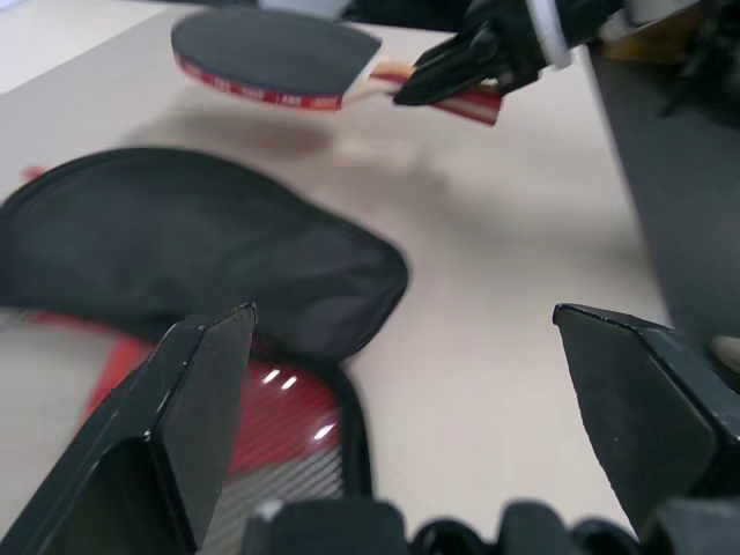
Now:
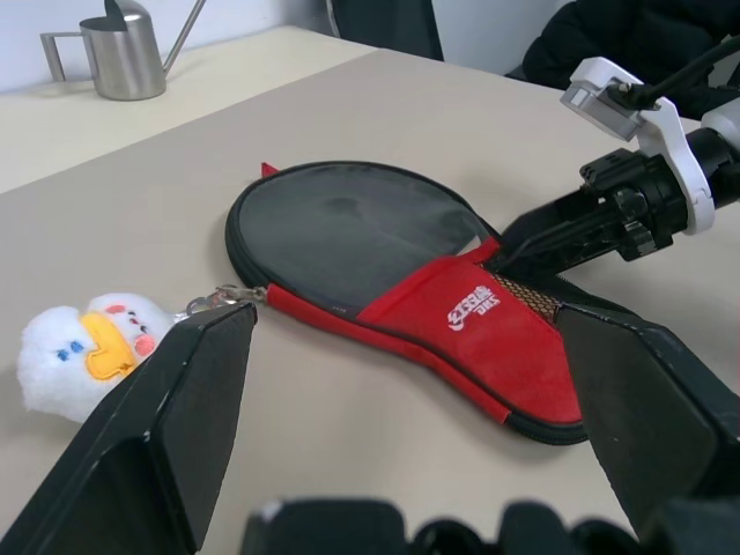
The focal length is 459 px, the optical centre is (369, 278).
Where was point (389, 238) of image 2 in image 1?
[179, 225]
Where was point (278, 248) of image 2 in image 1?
[53, 264]
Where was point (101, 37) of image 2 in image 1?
out of view
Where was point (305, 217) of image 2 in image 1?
[87, 222]
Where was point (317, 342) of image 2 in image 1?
[106, 355]
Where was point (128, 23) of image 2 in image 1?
out of view
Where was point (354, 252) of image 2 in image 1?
[141, 249]
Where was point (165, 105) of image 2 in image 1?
out of view
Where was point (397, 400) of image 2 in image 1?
hidden
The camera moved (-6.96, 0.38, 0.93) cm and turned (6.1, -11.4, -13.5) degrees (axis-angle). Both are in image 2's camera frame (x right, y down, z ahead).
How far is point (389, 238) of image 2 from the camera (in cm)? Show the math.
Same point in image 1: (179, 225)
Lens distortion: small
Corrected for the turn = (179, 225) rotated by (-6.1, 11.4, 13.5) degrees = (290, 246)
Shift in x = 290 − 389 = -99 px
Pixels from centre = 290 − 369 = -79 px
Depth = (focal length × move right − pixels from centre × move ahead) / shift = (459 × (-6.96) − (-79) × 0.93) / (-99) = (-3194.64 − (-73.47)) / (-99) = -3121.17 / (-99) = 31.5 cm
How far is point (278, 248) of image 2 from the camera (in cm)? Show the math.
Same point in image 1: (53, 264)
Lens distortion: small
Corrected for the turn = (53, 264) rotated by (-6.1, 11.4, 13.5) degrees = (178, 256)
Shift in x = 178 − 278 = -100 px
Pixels from centre = 178 − 369 = -191 px
Depth = (focal length × move right − pixels from centre × move ahead) / shift = (459 × (-6.96) − (-191) × 0.93) / (-100) = (-3194.64 − (-177.63)) / (-100) = -3017.01 / (-100) = 30.2 cm
